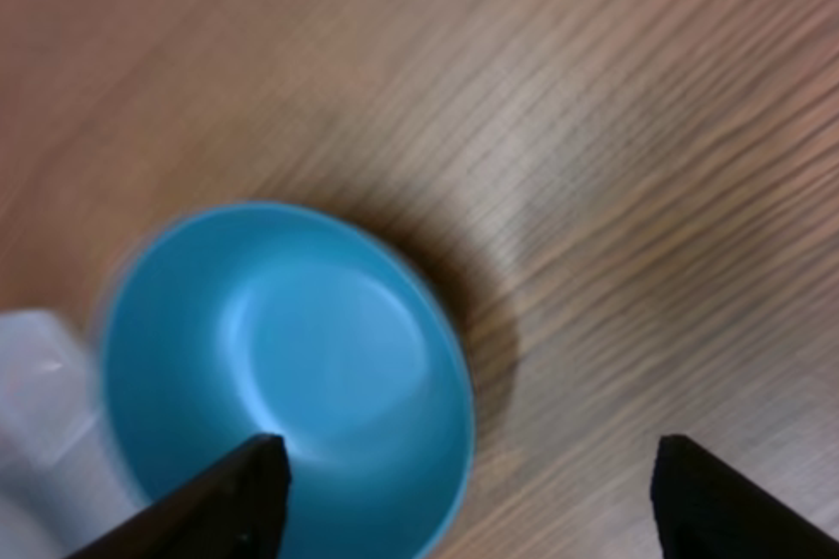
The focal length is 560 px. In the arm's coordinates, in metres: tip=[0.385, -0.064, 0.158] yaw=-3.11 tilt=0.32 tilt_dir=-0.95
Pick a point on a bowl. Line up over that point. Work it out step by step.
Bowl: pixel (278, 335)
Where the gripper would land: (529, 282)
Offset right in the image ≈ -0.127 m
Offset up in the image ≈ -0.033 m
Image right, in the arm's axes = (cos(yaw), sin(yaw)) = (cos(-3.11), sin(-3.11)) = (-1.000, -0.032)
Image up, in the arm's axes = (-sin(yaw), cos(yaw)) = (0.032, -1.000)
Move = offset right × image right + offset up × image up = -0.127 × (-1.000, -0.032) + (-0.033) × (0.032, -1.000) = (0.126, 0.037) m
Target = tip + move = (0.385, -0.064) + (0.126, 0.037) = (0.511, -0.027) m
Distance to move = √(0.126² + 0.037²) = 0.131 m
Lined up to begin with (within 0.02 m)? 0.131 ≥ 0.02, so no
